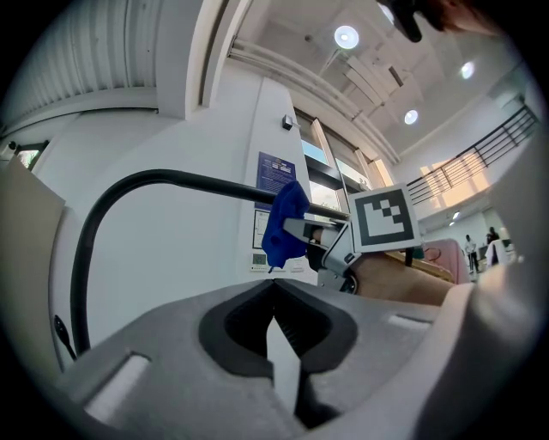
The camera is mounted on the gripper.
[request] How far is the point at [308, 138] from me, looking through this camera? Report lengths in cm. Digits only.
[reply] 228.3
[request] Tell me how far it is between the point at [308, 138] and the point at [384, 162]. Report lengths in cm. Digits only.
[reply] 327.3
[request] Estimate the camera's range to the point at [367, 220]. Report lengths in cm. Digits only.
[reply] 11.3
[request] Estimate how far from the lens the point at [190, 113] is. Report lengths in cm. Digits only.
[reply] 70.2
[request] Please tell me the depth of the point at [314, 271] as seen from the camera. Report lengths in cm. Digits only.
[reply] 70.6
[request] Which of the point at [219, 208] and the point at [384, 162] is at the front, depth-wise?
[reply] point at [219, 208]
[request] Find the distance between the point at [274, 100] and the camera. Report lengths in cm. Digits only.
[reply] 132.6
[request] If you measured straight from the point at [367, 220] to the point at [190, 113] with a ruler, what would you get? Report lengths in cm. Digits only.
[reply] 121.8
